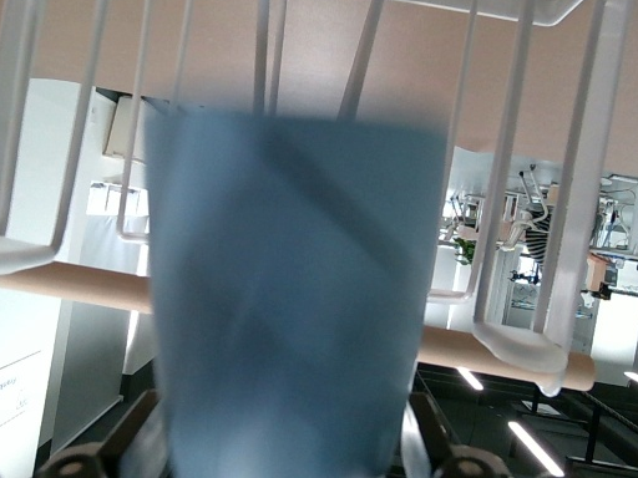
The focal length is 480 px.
Q: Which sits in front relative to the camera, the cup near (x=289, y=306) or the dowel near (x=64, y=284)?
A: cup
Q: Which sits in front relative to the camera, pixel (x=84, y=6) or pixel (x=347, y=230)?
A: pixel (x=347, y=230)
Q: Tell me the distance between the camera and pixel (x=320, y=247). Report lengths in centimetres. Number only.
A: 9.4
Q: Depth reading at pixel (x=192, y=196)? Report lengths in centimetres. Number only.
A: 9.3
Q: camera to pixel (x=371, y=276) distance pls
Report lengths in centimetres. Number only.
A: 9.9
Q: What's the depth of pixel (x=398, y=182) in this frame? Report lengths in centimetres. Number only.
A: 9.5
Q: If I drew a straight line from the dowel near (x=64, y=284) to the cup near (x=289, y=306), how long would it be? Report lengths in centimetres. Number only.
A: 11.7
Q: If you measured straight from pixel (x=371, y=276) to pixel (x=197, y=103) with a ruler, what would you get? Report lengths in centimetres. Number only.
A: 4.8
